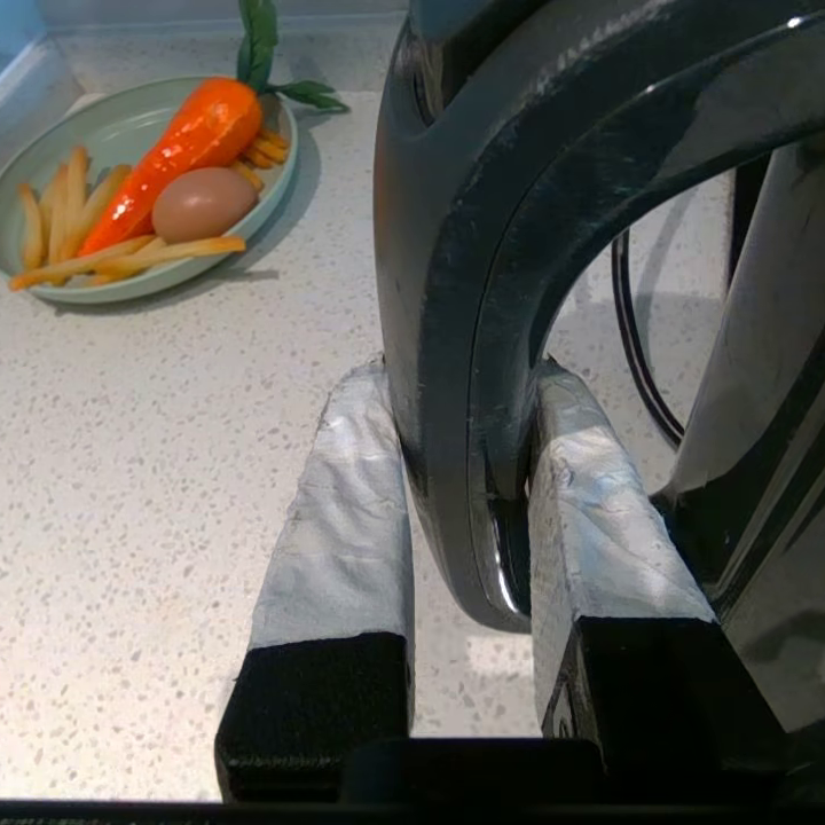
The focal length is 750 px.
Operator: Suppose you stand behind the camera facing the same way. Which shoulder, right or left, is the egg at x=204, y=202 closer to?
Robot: left
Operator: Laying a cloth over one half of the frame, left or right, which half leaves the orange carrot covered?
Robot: left
